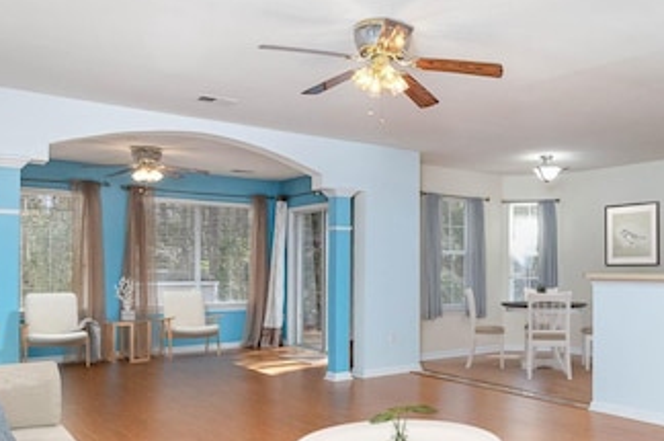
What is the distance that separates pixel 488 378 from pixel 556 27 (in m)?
4.25

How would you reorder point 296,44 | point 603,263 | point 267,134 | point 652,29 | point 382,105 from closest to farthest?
point 652,29, point 296,44, point 382,105, point 267,134, point 603,263

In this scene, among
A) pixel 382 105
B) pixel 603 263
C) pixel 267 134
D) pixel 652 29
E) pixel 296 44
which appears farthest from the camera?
pixel 603 263

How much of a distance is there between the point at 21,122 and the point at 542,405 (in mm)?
4656

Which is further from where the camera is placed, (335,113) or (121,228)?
(121,228)

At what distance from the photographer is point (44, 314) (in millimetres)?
8013

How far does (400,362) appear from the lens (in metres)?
7.09

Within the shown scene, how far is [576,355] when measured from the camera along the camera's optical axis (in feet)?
26.3

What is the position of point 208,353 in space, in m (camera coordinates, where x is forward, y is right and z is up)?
(9.12, -1.62, -1.82)

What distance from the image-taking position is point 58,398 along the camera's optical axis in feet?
11.0

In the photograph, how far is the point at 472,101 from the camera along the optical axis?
493 cm

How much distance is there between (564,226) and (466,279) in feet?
5.07

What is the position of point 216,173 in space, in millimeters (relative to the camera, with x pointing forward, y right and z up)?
(9500, -1542, 636)

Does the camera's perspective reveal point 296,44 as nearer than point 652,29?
No

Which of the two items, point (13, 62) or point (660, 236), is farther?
point (660, 236)

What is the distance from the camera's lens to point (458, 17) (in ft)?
10.8

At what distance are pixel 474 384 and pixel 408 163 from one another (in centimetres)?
253

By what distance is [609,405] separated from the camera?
4894mm

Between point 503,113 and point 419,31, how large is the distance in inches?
79.0

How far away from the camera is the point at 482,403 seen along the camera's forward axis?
17.7ft

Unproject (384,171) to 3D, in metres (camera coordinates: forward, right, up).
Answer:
(7.06, 0.60, 0.52)

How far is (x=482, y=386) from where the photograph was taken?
241 inches

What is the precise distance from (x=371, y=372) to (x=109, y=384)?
2618 millimetres
